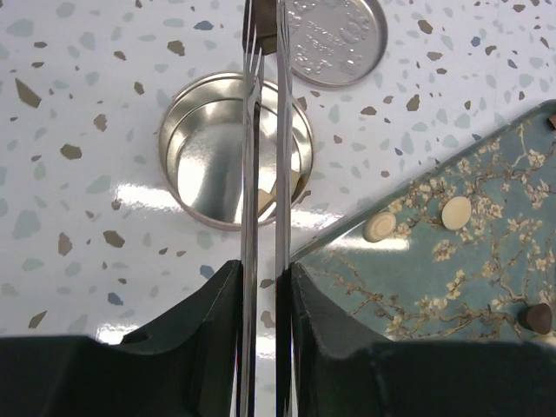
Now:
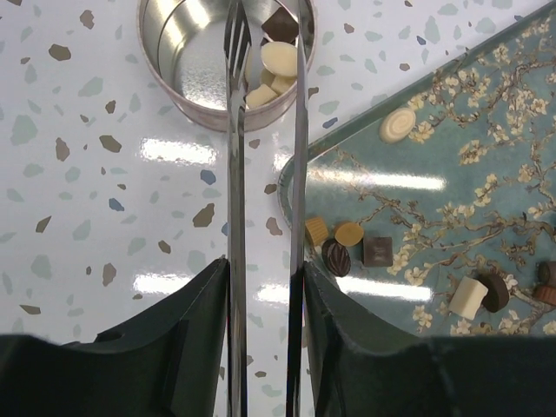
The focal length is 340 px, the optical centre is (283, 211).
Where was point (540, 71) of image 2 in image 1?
[495, 181]
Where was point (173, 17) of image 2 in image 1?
[182, 125]
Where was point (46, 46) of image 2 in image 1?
[58, 145]
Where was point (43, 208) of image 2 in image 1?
[39, 302]
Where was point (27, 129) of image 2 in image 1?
[30, 224]
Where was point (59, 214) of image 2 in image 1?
[55, 308]
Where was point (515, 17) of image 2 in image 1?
[473, 136]
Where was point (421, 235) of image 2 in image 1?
[402, 327]
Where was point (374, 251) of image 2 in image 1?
hidden
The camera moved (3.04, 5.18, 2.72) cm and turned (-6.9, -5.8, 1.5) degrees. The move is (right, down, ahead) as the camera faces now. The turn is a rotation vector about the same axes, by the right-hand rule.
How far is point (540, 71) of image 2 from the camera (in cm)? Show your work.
Same point in image 1: (495, 181)
Lens distortion: small
Corrected for the turn = (495, 181) rotated by (6.9, 5.8, -1.5) degrees = (550, 129)
Parallax in y = 129 − 71 = 58 px
Pixels from centre = 129 − 211 = -82 px
Depth = (focal length × move down − pixels from centre × move ahead) / parallax = (340 × 5.18 − (-82) × 2.72) / 58 = (1761.2 − (-223.04)) / 58 = 1984.24 / 58 = 34.2 cm
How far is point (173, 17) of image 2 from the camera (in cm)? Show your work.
Same point in image 1: (182, 125)
Lens distortion: small
Corrected for the turn = (182, 125) rotated by (6.9, 5.8, -1.5) degrees = (213, 85)
Parallax in y = 85 − 17 = 68 px
Pixels from centre = 85 − 211 = -126 px
Depth = (focal length × move down − pixels from centre × move ahead) / parallax = (340 × 5.18 − (-126) × 2.72) / 68 = (1761.2 − (-342.72)) / 68 = 2103.92 / 68 = 30.9 cm
